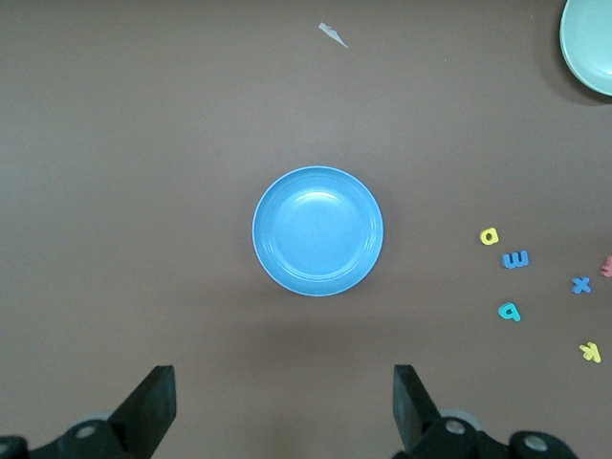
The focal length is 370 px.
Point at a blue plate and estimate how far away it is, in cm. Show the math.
Pixel: (317, 220)
Endpoints: (252, 231), (382, 231)
Size in pixels = 382 − 252 = 130 px
Actual size ≈ 19.6 cm
Distance = focal length × actual size ÷ size in pixels = 370 × 19.6 ÷ 130 = 55.8 cm
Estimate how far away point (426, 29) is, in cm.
55.0
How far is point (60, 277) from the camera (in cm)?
60.5
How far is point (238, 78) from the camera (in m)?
0.565
